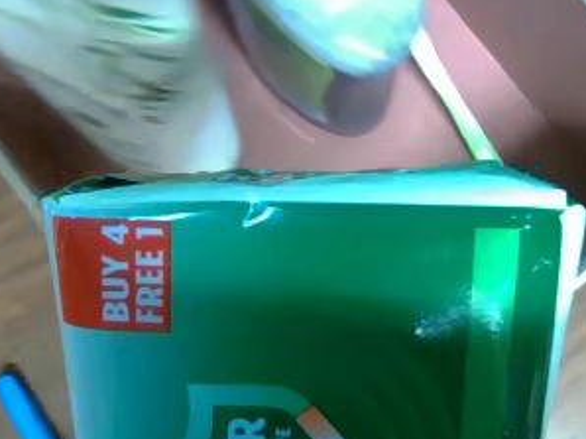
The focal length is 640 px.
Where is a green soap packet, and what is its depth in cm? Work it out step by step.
Pixel: (313, 390)
Edges: (71, 392), (551, 392)
Span in pixels = 551 − 71 = 480 px
Actual span ≈ 5.0 cm
Depth = focal length × actual span / span in pixels = 640 × 5.0 / 480 = 6.7 cm
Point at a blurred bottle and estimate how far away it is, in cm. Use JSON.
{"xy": [313, 6], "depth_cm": 19.3}
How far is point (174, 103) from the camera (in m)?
0.148
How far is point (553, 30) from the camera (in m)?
0.239
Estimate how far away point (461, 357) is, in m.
0.063
